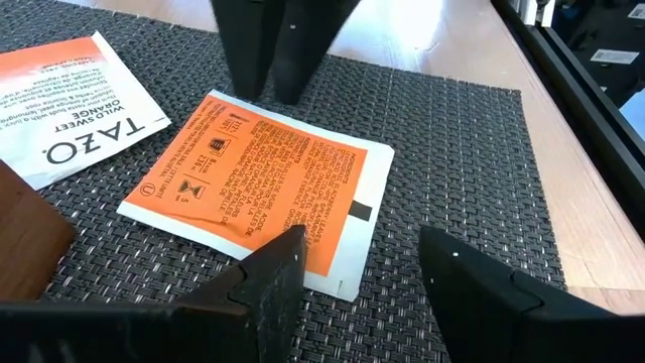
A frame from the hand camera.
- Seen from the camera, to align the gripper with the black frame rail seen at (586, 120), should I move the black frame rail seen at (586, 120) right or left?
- Left.
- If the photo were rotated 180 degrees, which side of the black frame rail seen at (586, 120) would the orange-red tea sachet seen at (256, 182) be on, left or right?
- Right.
